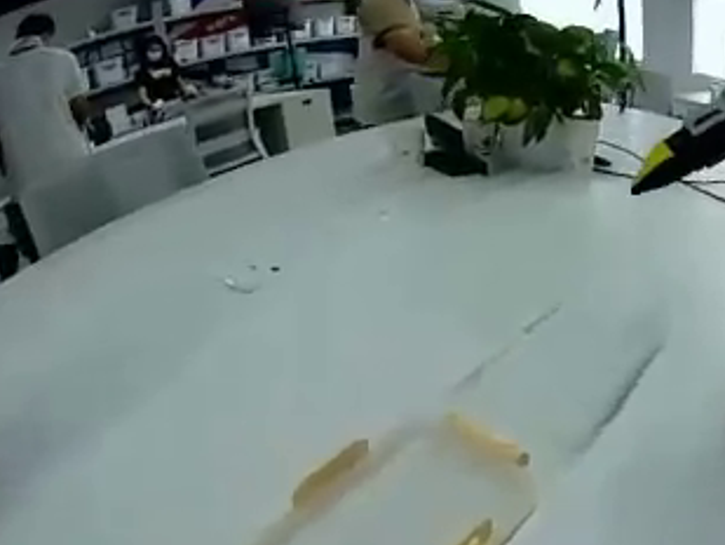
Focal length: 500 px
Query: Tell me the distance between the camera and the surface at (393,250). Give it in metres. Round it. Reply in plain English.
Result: The camera is 0.62 m from the surface at (393,250).
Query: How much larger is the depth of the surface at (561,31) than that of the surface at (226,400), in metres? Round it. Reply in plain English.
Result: By about 0.37 m.
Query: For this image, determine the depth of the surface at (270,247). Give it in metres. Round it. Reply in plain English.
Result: Maybe 0.68 m.
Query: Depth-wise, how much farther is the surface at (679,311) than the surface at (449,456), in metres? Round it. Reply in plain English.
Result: That's about 0.13 m.
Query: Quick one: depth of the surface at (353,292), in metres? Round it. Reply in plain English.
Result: I'd estimate 0.53 m.
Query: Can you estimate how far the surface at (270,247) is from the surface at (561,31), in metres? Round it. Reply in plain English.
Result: roughly 0.62 m
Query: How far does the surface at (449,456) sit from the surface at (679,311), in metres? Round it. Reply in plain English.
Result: Around 0.31 m, point to point.
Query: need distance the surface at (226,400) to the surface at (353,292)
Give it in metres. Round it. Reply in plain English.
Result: Roughly 0.19 m in a straight line.
